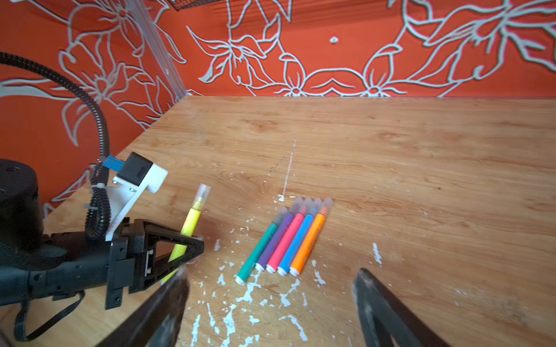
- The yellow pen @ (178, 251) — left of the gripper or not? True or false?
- True
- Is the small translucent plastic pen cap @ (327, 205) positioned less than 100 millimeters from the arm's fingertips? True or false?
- False
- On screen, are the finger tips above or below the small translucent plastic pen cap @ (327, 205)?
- Below
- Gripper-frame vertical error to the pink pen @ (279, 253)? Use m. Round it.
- Down: 0.15 meters
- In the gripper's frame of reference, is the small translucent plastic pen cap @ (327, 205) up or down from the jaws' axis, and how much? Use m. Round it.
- Down: 0.12 meters
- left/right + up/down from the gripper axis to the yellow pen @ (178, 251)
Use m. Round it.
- Left: 0.12 meters, down: 0.12 meters
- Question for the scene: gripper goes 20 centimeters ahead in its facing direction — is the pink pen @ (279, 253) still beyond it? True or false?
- False
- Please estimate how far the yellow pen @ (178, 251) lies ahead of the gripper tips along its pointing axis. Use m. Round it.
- 0.12 meters
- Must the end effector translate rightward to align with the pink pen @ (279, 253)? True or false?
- True
